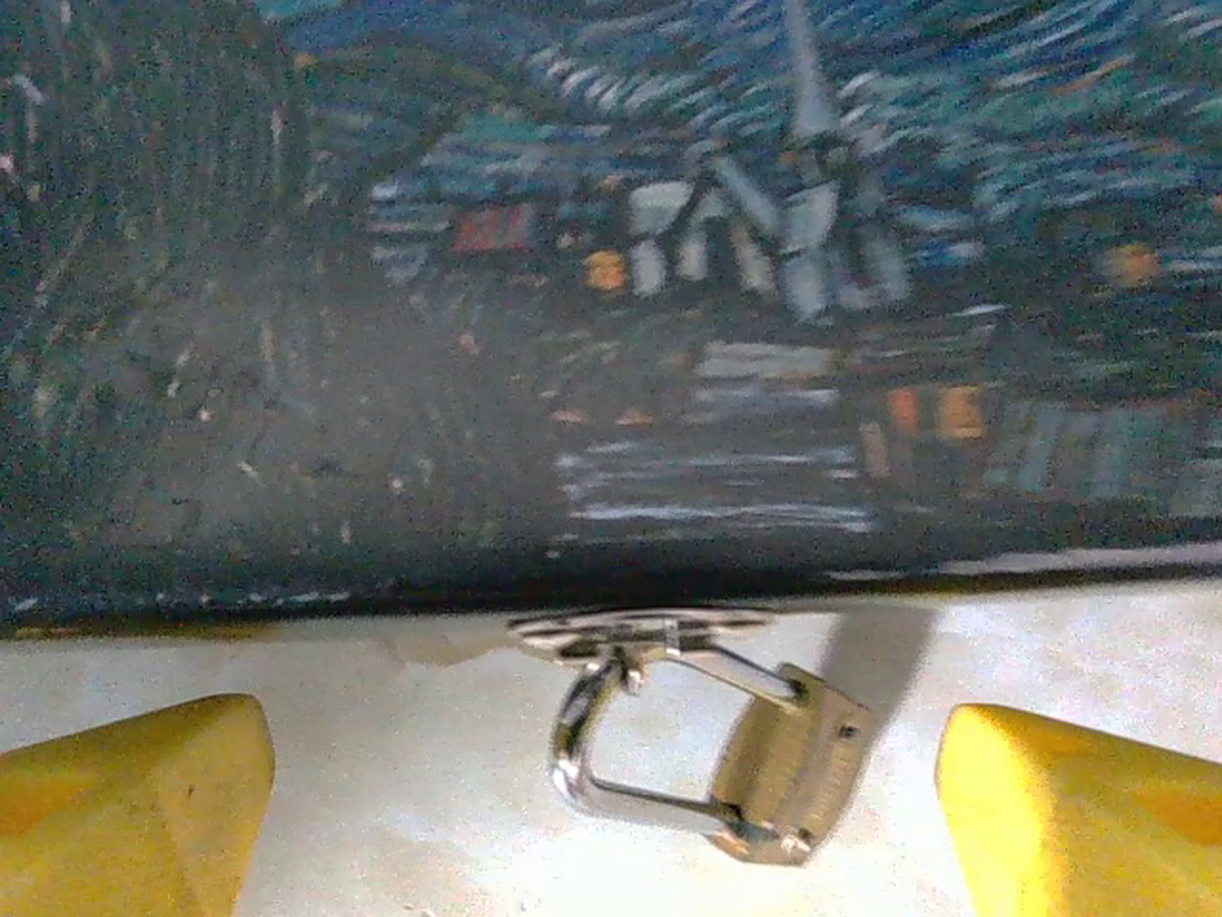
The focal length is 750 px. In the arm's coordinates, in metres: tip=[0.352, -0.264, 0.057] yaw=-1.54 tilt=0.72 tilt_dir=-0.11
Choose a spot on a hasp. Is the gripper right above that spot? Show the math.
Hasp: pixel (640, 627)
Spot straight below the gripper: (573, 715)
Error right in the image: about -0.002 m
Error up in the image: about 0.012 m
Image right, in the arm's axes = (cos(yaw), sin(yaw)) = (cos(-1.54), sin(-1.54)) = (0.031, -1.000)
Image up, in the arm's axes = (-sin(yaw), cos(yaw)) = (1.000, 0.031)
Move = error right * image right + error up * image up = -0.002 * (0.031, -1.000) + 0.012 * (1.000, 0.031) = (0.012, 0.002) m
Goal = tip + move = (0.352, -0.264) + (0.012, 0.002) = (0.364, -0.262) m
Length of the move = sqrt(0.012^2 + 0.002^2) = 0.012 m
Lined up (within 0.02 m)? 0.012 < 0.02, so yes
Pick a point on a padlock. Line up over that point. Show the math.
Padlock: pixel (741, 761)
Spot straight below the gripper: (573, 715)
Error right in the image: about 0.024 m
Error up in the image: about -0.006 m
Image right, in the arm's axes = (cos(yaw), sin(yaw)) = (cos(-1.54), sin(-1.54)) = (0.031, -1.000)
Image up, in the arm's axes = (-sin(yaw), cos(yaw)) = (1.000, 0.031)
Move = error right * image right + error up * image up = 0.024 * (0.031, -1.000) + (-0.006) * (1.000, 0.031) = (-0.005, -0.024) m
Goal = tip + move = (0.352, -0.264) + (-0.005, -0.024) = (0.347, -0.288) m
Length of the move = sqrt((-0.005)^2 + (-0.024)^2) = 0.025 m
Lined up already (within 0.02 m)? 0.025 >= 0.02, so no
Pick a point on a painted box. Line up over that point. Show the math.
Painted box: pixel (631, 287)
Spot straight below the gripper: (573, 715)
Error right in the image: about -0.004 m
Error up in the image: about 0.039 m
Image right, in the arm's axes = (cos(yaw), sin(yaw)) = (cos(-1.54), sin(-1.54)) = (0.031, -1.000)
Image up, in the arm's axes = (-sin(yaw), cos(yaw)) = (1.000, 0.031)
Move = error right * image right + error up * image up = -0.004 * (0.031, -1.000) + 0.039 * (1.000, 0.031) = (0.039, 0.005) m
Goal = tip + move = (0.352, -0.264) + (0.039, 0.005) = (0.391, -0.259) m
Length of the move = sqrt(0.039^2 + 0.005^2) = 0.039 m
Lined up already (within 0.02 m)? 0.039 >= 0.02, so no
